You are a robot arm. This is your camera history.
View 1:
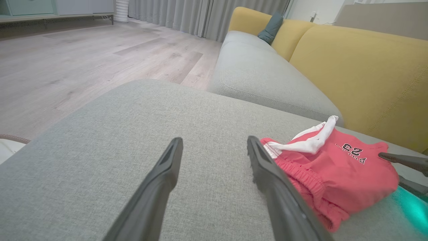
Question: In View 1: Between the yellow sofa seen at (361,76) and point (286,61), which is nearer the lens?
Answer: yellow sofa seen at (361,76)

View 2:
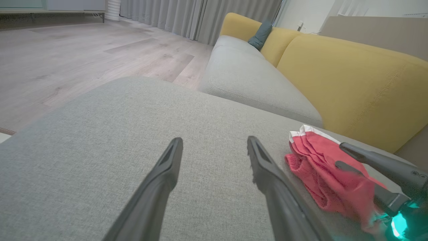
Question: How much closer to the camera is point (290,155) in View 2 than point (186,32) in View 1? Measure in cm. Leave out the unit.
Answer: 306.3

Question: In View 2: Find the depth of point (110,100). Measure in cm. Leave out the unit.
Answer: 31.4

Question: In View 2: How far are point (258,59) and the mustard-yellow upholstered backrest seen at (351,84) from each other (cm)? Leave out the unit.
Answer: 82.3

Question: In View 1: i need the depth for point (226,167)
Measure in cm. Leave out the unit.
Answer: 23.1

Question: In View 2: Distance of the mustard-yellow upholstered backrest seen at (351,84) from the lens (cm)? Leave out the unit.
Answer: 67.0

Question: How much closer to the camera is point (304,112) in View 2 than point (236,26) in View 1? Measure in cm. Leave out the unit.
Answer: 180.9

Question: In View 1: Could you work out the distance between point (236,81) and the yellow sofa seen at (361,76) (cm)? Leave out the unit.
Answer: 53.9

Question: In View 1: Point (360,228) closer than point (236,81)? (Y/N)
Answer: Y

